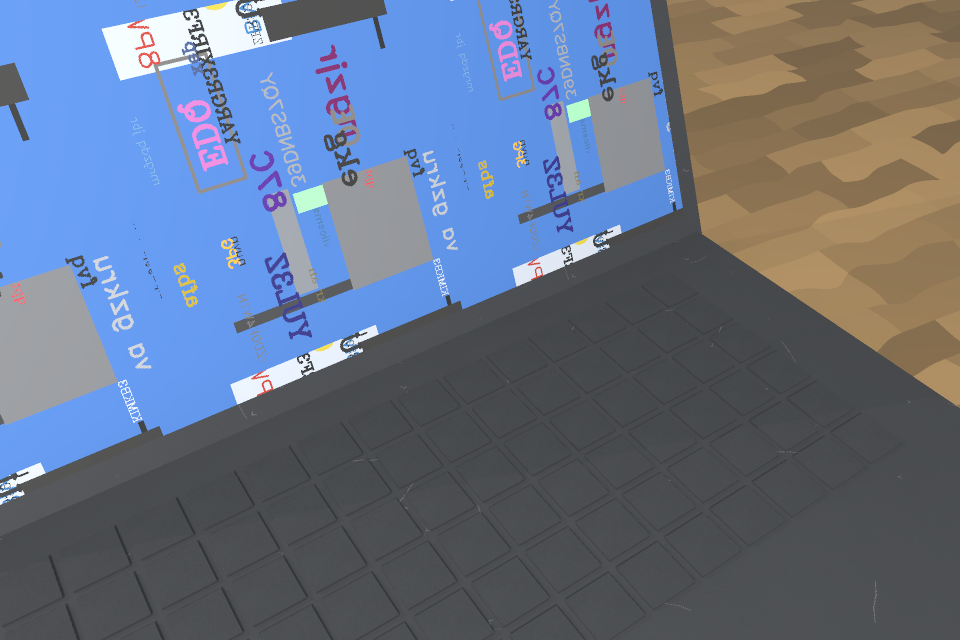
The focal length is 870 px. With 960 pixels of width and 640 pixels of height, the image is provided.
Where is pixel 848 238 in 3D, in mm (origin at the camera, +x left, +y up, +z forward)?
(-170, 38, 401)

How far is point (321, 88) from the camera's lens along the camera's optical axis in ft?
0.937

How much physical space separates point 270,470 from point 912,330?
0.257m

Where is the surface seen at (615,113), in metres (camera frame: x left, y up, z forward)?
(-0.054, 0.083, 0.348)

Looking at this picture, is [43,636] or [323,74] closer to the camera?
[43,636]

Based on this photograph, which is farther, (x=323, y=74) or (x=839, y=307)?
(x=839, y=307)

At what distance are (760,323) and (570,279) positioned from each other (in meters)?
0.076

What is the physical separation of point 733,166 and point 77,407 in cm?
33.0

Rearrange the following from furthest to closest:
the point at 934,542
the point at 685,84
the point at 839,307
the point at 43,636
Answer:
1. the point at 685,84
2. the point at 839,307
3. the point at 934,542
4. the point at 43,636

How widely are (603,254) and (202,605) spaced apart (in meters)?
0.203

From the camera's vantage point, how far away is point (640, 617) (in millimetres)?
241

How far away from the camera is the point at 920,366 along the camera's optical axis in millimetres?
336

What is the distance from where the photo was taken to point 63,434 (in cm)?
26.4

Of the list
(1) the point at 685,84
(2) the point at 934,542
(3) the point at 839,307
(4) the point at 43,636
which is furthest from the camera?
(1) the point at 685,84

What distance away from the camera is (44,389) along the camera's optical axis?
10.19 inches

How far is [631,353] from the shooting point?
1.056 ft

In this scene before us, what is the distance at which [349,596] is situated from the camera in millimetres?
245

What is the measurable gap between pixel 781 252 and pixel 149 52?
27.4cm

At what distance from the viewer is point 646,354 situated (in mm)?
321

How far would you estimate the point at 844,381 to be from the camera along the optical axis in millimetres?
313

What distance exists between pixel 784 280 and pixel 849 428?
9.9cm

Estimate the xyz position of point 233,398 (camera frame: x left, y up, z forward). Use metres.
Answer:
(0.082, -0.026, 0.289)
